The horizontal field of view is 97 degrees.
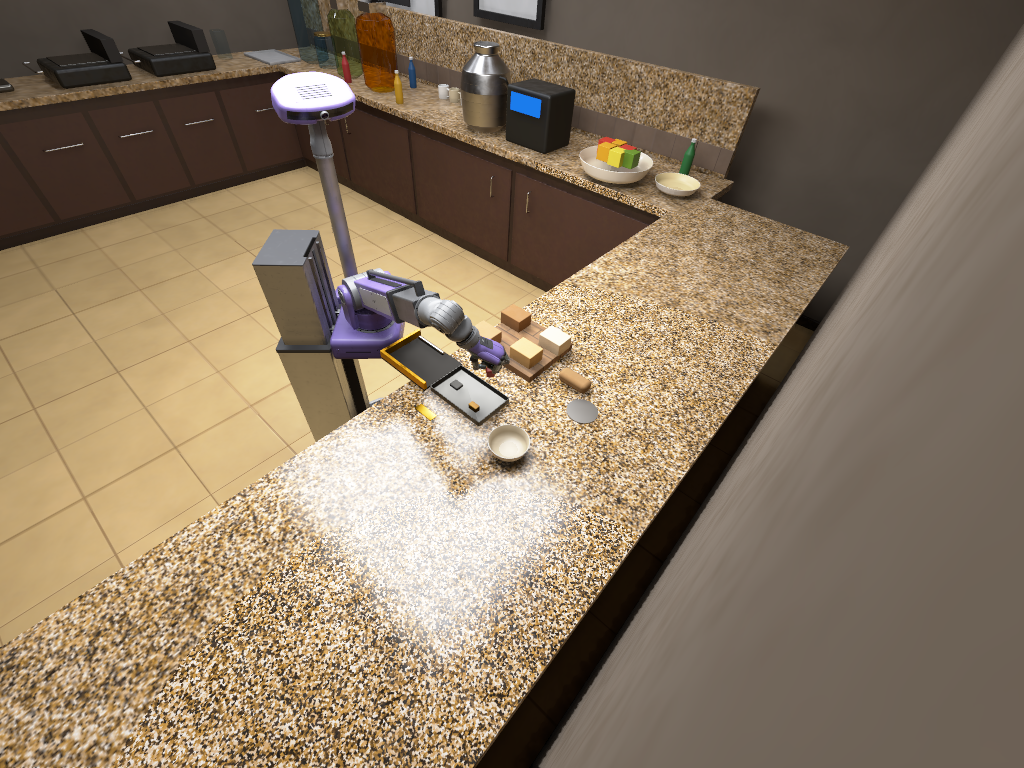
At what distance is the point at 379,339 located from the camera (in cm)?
159.1

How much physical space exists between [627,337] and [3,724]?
1.80 meters

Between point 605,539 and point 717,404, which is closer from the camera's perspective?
point 605,539

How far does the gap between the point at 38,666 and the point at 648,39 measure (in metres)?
4.09

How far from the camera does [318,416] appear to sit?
1.83 metres

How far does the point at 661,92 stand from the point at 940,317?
331.2 centimetres

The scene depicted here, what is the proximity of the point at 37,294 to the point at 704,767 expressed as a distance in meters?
4.60

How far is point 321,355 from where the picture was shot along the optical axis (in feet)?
5.26

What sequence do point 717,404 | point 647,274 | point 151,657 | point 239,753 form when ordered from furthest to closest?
point 647,274 → point 717,404 → point 151,657 → point 239,753

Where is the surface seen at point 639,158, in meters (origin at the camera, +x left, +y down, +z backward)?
(-0.740, -1.309, -2.629)

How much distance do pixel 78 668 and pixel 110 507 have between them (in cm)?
157.9

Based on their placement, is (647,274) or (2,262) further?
(2,262)

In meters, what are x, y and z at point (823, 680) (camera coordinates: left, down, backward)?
(-0.052, 0.049, -0.075)

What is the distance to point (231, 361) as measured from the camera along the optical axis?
2.81 metres

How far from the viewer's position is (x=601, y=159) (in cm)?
268.4

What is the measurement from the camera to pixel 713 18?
279.8cm

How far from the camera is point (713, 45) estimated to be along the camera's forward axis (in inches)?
112.90

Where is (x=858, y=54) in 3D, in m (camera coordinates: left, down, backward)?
(-1.885, -1.792, -2.463)

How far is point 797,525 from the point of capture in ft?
0.52

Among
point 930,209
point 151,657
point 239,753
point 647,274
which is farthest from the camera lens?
point 647,274

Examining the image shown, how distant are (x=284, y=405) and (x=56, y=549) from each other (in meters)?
1.09

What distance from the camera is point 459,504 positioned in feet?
3.88
